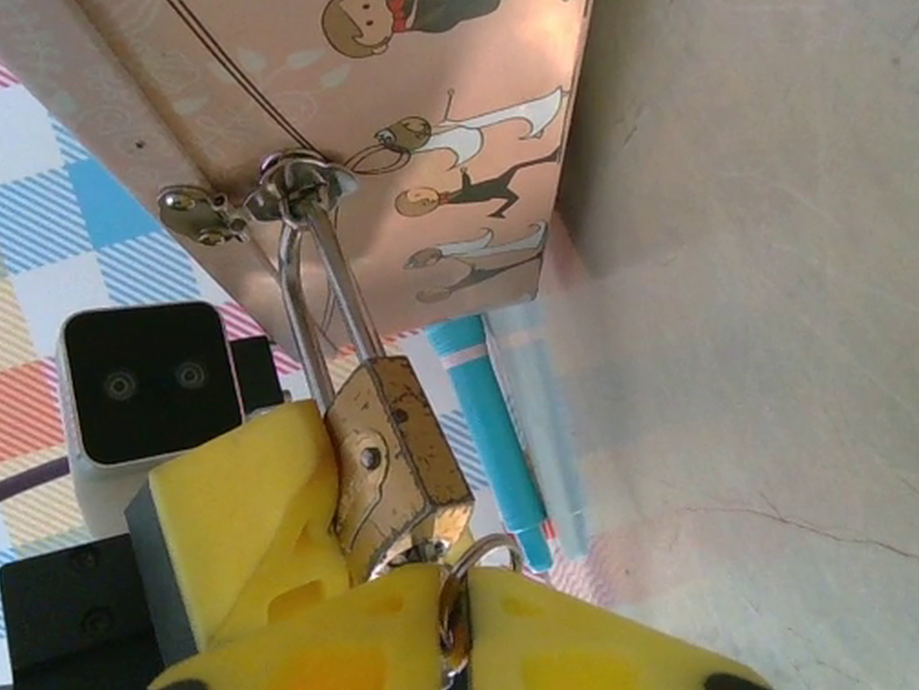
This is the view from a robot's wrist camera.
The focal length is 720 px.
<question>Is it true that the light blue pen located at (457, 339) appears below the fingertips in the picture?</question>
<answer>no</answer>
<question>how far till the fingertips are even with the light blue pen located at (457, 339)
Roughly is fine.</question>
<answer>16in</answer>
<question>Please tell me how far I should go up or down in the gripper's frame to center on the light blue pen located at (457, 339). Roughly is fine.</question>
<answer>7in down</answer>
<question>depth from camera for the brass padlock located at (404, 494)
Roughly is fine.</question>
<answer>4in</answer>
